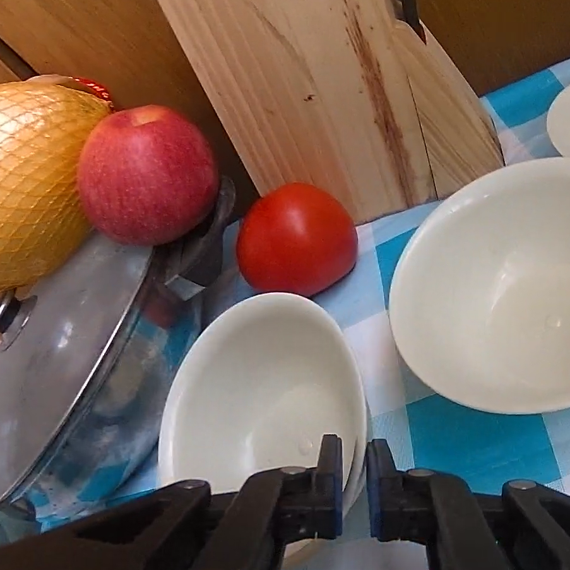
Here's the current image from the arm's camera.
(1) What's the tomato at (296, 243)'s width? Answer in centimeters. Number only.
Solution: 6.8
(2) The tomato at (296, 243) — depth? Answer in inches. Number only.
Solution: 9.6
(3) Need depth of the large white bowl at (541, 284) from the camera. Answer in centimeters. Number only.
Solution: 20.1
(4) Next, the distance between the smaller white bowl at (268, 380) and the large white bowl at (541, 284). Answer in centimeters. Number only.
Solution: 12.9
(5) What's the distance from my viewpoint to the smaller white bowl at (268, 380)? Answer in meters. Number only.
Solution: 0.199
